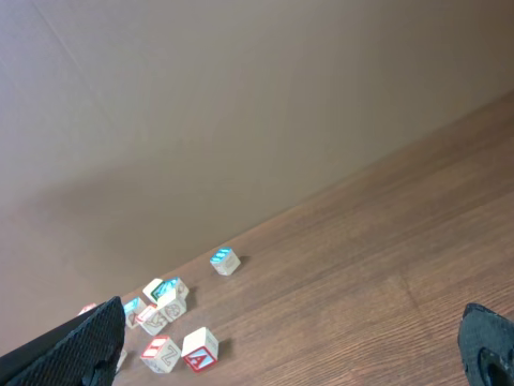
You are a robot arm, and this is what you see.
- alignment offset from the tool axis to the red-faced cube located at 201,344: left: 0.100m / down: 0.237m
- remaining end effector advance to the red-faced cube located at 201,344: 0.202m
